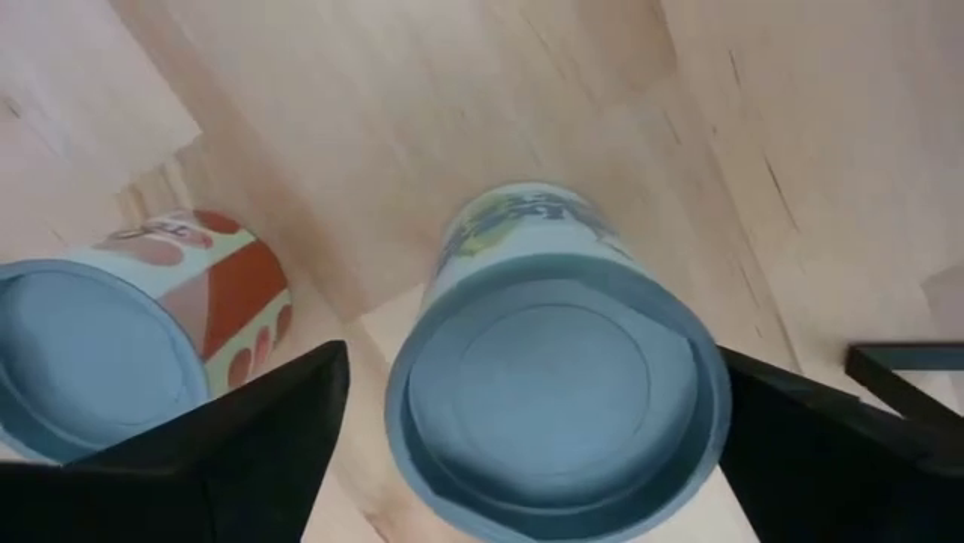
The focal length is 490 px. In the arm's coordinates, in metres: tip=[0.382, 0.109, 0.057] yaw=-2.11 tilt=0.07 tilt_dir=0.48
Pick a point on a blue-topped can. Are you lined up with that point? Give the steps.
Blue-topped can: at (555, 397)
Where the gripper would land: (527, 359)
Error right in the picture ~ 0.005 m
Error up in the picture ~ -0.001 m
Picture right, in the arm's axes = (cos(yaw), sin(yaw)) = (cos(-2.11), sin(-2.11)) = (-0.513, -0.858)
Picture up, in the arm's axes = (-sin(yaw), cos(yaw)) = (0.858, -0.513)
Move = error right * picture right + error up * picture up = 0.005 * (-0.513, -0.858) + (-0.001) * (0.858, -0.513) = (-0.003, -0.004) m
New position = tip + move = (0.382, 0.109) + (-0.003, -0.004) = (0.379, 0.105) m
Length of the move = sqrt((-0.003)**2 + (-0.004)**2) = 0.005 m
Lined up (within 0.02 m)? 0.005 < 0.02, so yes
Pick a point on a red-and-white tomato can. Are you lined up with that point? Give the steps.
Red-and-white tomato can: at (127, 338)
Where the gripper would land: (527, 359)
Error right in the picture ~ -0.100 m
Error up in the picture ~ -0.002 m
Picture right, in the arm's axes = (cos(yaw), sin(yaw)) = (cos(-2.11), sin(-2.11)) = (-0.513, -0.858)
Picture up, in the arm's axes = (-sin(yaw), cos(yaw)) = (0.858, -0.513)
Move = error right * picture right + error up * picture up = -0.100 * (-0.513, -0.858) + (-0.002) * (0.858, -0.513) = (0.050, 0.087) m
New position = tip + move = (0.382, 0.109) + (0.050, 0.087) = (0.432, 0.196) m
Length of the move = sqrt(0.050**2 + 0.087**2) = 0.100 m
Lined up (within 0.02 m)? 0.100 >= 0.02, so no
